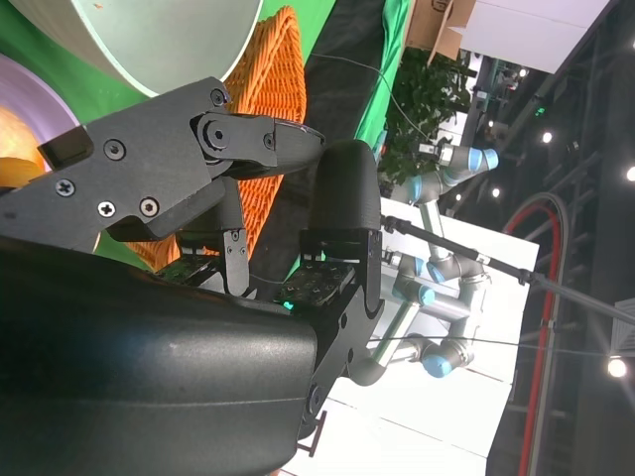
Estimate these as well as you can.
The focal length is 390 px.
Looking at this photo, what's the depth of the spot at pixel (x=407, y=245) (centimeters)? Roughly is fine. 176
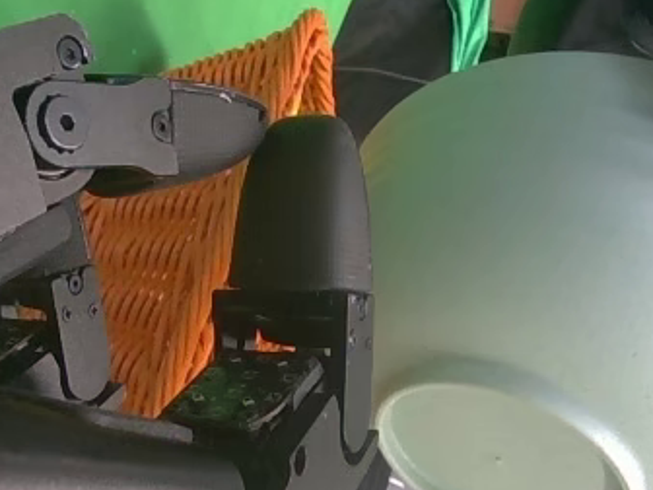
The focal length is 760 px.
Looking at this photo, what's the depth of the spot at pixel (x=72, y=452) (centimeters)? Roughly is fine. 8
